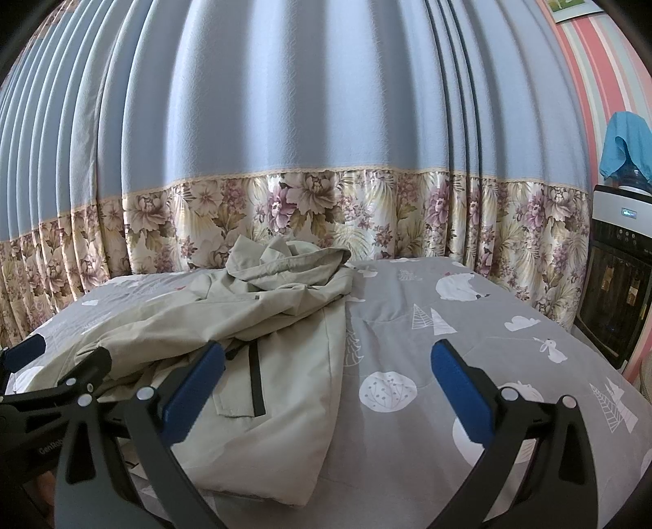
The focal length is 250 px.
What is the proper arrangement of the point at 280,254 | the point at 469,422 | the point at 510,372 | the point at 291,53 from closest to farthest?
the point at 469,422 → the point at 510,372 → the point at 280,254 → the point at 291,53

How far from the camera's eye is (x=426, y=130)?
60.7cm

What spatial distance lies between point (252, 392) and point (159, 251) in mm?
684

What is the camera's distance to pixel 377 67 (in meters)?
0.510

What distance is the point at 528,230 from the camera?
0.601 meters

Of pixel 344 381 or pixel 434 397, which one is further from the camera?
pixel 344 381

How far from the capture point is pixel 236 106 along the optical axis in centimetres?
57.2

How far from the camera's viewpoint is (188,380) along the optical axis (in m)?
0.074

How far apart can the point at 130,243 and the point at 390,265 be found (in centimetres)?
76.4

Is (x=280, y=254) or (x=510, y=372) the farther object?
(x=280, y=254)

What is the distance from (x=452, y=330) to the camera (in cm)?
30.6

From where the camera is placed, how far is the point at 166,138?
58.1 cm

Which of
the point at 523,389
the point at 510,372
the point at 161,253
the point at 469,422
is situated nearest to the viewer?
the point at 469,422

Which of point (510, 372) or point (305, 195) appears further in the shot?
point (305, 195)

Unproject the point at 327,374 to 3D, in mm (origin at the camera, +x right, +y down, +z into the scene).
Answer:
(1, 97, 213)

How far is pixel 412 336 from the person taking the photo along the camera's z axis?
0.996 ft

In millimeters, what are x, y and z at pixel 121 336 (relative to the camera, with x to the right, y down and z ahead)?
(-192, 65, 170)

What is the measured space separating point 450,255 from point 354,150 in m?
0.413

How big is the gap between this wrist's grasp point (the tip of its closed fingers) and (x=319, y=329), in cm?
19.2

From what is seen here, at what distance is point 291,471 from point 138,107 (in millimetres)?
912

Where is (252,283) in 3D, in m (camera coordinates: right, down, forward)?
(-0.123, 0.027, 0.404)

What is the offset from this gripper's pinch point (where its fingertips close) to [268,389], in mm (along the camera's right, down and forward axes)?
(-56, 79, 83)

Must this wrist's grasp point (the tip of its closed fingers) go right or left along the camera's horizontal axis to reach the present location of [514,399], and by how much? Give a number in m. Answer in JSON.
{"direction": "right", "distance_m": 0.062}

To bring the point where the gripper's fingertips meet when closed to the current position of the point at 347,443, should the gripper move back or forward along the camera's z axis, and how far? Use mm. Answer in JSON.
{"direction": "forward", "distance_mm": 33}

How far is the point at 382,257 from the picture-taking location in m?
0.676

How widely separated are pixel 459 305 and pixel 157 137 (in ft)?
2.943

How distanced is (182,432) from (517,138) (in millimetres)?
982
